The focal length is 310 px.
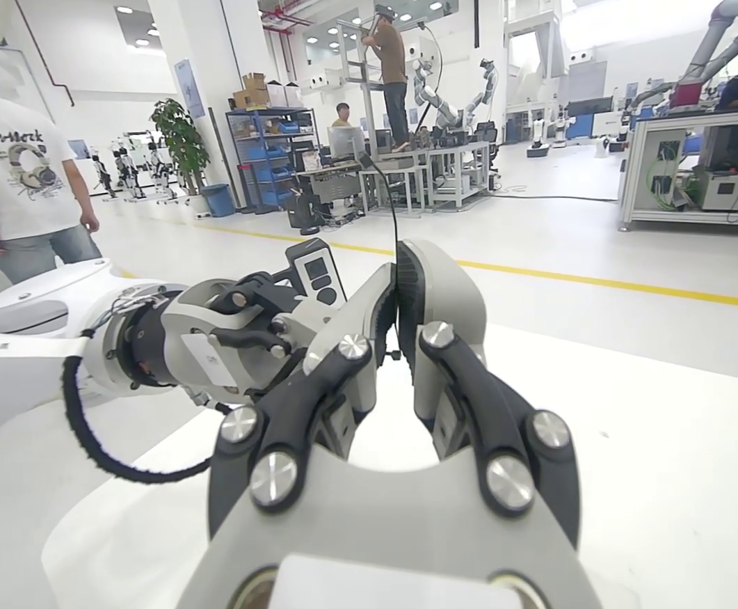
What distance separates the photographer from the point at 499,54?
15.388 ft

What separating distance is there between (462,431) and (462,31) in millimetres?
7088

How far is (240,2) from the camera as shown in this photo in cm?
389.3

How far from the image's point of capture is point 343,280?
253.8 centimetres

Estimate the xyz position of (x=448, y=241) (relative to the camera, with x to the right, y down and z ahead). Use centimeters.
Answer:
(79.7, -63.3, 294.8)

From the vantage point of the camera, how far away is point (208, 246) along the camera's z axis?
3770 mm

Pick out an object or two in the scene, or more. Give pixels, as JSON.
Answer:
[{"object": "thin black zip tie", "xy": [391, 196]}]

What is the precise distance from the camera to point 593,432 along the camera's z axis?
0.394 metres

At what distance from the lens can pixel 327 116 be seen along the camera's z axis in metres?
5.229

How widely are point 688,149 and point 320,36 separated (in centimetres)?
645.0

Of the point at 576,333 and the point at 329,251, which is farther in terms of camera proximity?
the point at 576,333

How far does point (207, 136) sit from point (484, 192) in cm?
419.0

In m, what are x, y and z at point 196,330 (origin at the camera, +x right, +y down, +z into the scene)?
(-0.096, 0.013, 0.187)

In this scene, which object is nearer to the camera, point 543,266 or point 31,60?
point 543,266

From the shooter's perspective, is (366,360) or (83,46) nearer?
(366,360)

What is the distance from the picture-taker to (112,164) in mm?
5686

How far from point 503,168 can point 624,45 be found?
265.8 centimetres

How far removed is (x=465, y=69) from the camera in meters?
4.697
